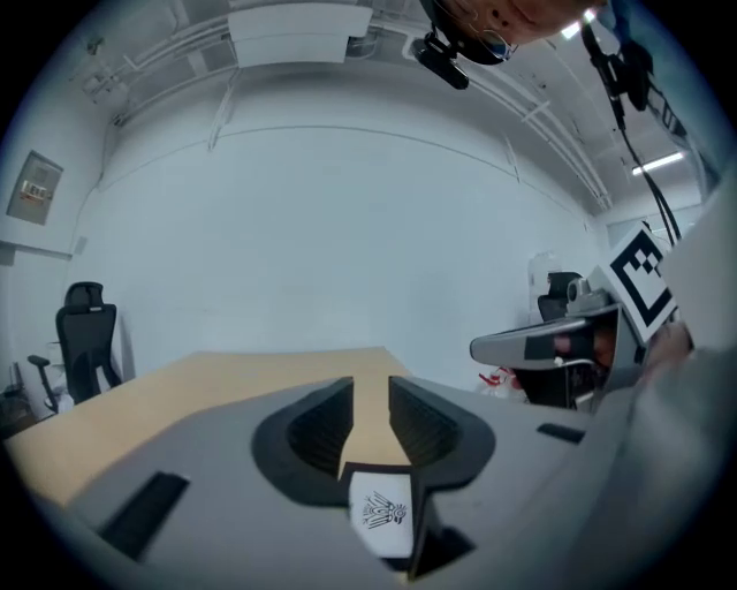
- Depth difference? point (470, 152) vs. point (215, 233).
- 35.3 cm
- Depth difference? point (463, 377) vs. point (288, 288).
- 20.6 cm
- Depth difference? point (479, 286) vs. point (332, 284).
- 19.1 cm
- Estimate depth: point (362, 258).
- 79.7 cm
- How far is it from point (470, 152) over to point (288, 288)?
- 156.2 cm
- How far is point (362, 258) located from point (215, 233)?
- 72.4 cm
